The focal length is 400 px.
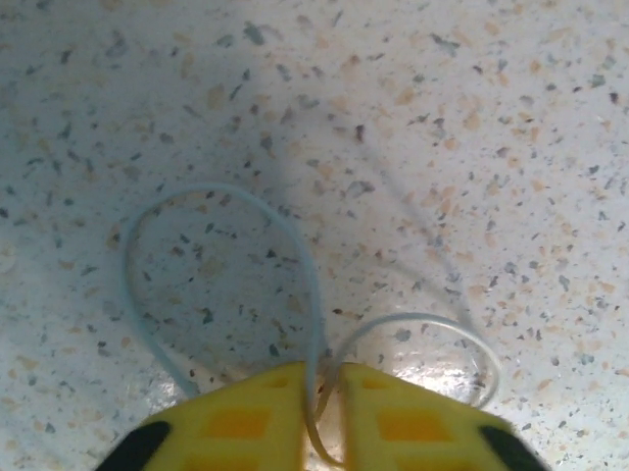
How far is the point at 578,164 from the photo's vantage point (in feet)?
0.300

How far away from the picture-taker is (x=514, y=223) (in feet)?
0.303

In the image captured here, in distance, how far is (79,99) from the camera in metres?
0.079

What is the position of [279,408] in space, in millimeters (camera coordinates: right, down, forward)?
(-6, 30, 69)

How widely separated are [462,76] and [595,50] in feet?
0.103

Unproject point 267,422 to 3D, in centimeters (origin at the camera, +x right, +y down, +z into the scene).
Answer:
(-0.8, 3.2, 6.8)

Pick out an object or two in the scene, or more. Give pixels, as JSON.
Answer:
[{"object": "pale cable", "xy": [201, 188]}]

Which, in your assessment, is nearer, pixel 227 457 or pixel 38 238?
pixel 227 457

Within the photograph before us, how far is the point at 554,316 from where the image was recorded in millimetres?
97

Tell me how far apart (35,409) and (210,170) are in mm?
67

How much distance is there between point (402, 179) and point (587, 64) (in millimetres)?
49

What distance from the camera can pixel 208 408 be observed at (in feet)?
0.225

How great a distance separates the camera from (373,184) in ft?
0.288

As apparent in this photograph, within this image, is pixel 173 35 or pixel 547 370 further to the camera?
pixel 547 370

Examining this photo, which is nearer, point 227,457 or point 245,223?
point 227,457

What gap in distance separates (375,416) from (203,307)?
0.044 m

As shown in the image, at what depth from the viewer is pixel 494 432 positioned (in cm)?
6.0

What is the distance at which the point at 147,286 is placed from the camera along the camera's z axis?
0.087 m
